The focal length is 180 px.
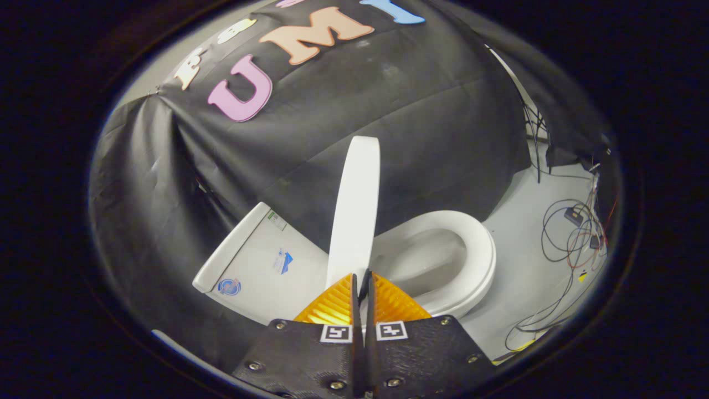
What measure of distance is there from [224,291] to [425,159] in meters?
0.736

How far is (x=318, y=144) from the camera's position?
628mm

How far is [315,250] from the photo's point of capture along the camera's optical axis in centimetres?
55.5

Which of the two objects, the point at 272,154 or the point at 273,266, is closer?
the point at 273,266

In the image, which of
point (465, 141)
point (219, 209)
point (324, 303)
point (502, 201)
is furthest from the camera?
point (502, 201)

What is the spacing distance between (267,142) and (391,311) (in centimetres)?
77.4

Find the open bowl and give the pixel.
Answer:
(426,260)

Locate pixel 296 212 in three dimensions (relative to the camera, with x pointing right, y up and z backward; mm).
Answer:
(-300, -31, -823)

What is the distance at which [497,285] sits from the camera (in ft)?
1.428

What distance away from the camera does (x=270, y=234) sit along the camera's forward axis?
0.445 metres

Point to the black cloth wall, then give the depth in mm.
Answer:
(421,111), 512 mm

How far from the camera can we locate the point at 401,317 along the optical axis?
8.0cm

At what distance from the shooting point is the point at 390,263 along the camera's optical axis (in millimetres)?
487

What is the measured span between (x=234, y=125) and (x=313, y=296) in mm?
833

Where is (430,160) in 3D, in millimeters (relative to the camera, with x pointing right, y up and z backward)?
(261, 195, -612)

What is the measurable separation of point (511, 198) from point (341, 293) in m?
0.981

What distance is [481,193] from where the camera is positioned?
661 mm

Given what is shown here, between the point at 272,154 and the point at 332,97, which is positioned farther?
the point at 272,154

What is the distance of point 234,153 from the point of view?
668mm
